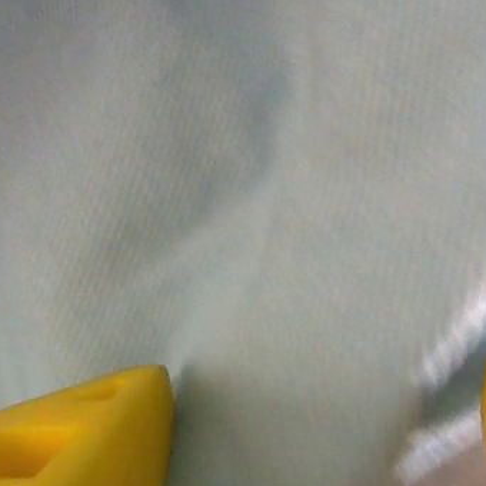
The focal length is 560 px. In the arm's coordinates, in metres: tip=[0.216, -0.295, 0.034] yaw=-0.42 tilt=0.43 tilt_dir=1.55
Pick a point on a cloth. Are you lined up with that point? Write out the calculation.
Cloth: pixel (312, 125)
Where the gripper would land: (326, 382)
Offset right in the image ~ -0.005 m
Offset up in the image ~ 0.045 m
Image right, in the arm's axes = (cos(yaw), sin(yaw)) = (cos(-0.42), sin(-0.42)) = (0.913, -0.408)
Image up, in the arm's axes = (-sin(yaw), cos(yaw)) = (0.408, 0.913)
Move = offset right * image right + offset up * image up = -0.005 * (0.913, -0.408) + 0.045 * (0.408, 0.913) = (0.014, 0.043) m
New position = tip + move = (0.216, -0.295) + (0.014, 0.043) = (0.230, -0.252) m
Length of the move = sqrt(0.014**2 + 0.043**2) = 0.045 m
Lined up (within 0.02 m)? 0.045 >= 0.02, so no
